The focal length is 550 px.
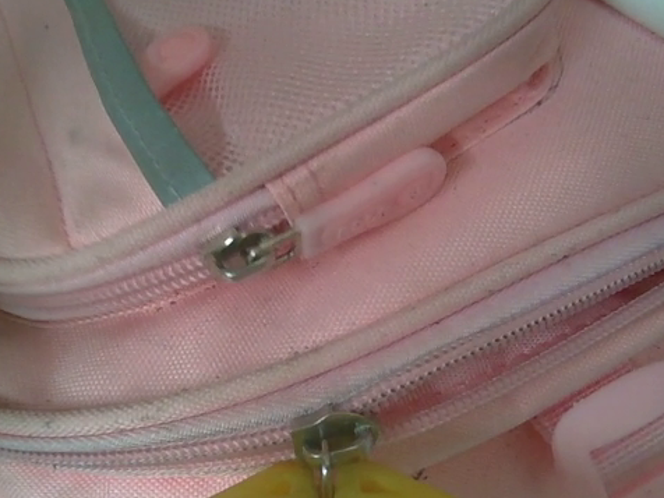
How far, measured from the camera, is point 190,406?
0.272ft

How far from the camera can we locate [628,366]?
3.77 inches

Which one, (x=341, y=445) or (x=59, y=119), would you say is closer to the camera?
(x=341, y=445)

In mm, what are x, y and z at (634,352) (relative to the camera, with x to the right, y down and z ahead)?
(52, 18, 94)

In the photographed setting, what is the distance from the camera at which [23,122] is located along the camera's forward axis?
115mm

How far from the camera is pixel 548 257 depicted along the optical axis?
8.6cm

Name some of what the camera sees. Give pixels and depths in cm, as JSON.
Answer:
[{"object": "main zip slider", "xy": [336, 437], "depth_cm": 8.1}, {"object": "strap buckle", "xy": [631, 458], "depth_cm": 9.4}]

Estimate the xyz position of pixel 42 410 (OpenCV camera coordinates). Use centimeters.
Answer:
(-4.9, 2.7, 8.9)

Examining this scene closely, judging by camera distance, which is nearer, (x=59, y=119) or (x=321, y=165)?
(x=321, y=165)

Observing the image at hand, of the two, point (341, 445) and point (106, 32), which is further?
point (106, 32)

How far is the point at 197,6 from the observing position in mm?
118

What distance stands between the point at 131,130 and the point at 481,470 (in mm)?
90

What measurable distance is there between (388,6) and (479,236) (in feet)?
0.151

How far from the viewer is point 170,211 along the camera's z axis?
88 mm

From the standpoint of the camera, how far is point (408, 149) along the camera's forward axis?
9.4cm

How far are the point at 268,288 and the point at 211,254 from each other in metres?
0.011

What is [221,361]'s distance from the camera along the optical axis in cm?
8.7
